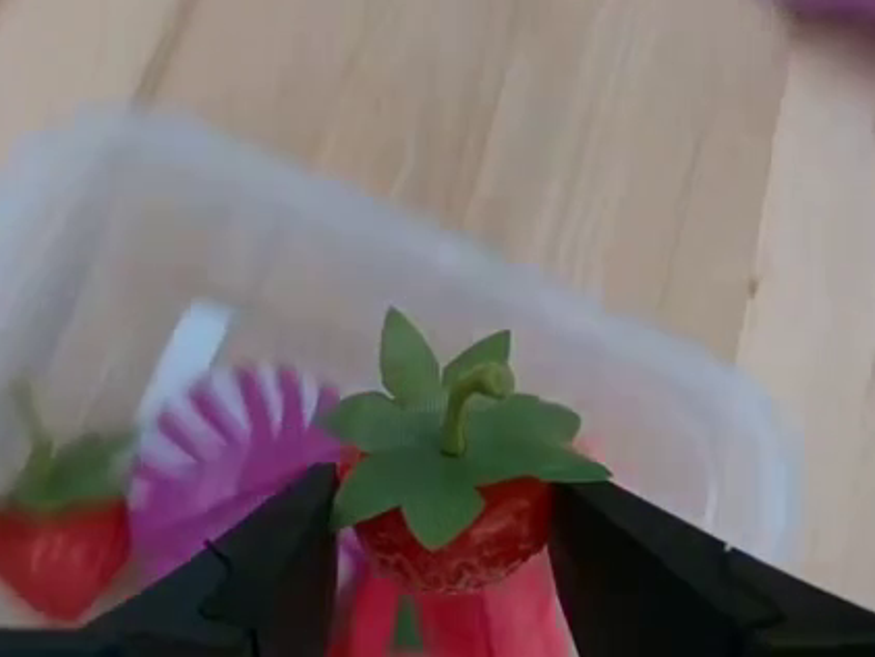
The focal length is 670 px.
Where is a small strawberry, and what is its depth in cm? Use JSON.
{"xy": [52, 541], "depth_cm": 13.3}
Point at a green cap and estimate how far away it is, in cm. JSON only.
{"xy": [446, 438], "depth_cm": 10.2}
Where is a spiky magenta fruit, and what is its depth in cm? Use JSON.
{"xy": [229, 444], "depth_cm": 13.9}
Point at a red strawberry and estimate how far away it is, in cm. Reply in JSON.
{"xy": [461, 533], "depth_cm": 9.2}
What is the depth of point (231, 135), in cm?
18.9
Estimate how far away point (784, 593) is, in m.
0.063
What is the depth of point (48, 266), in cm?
17.3
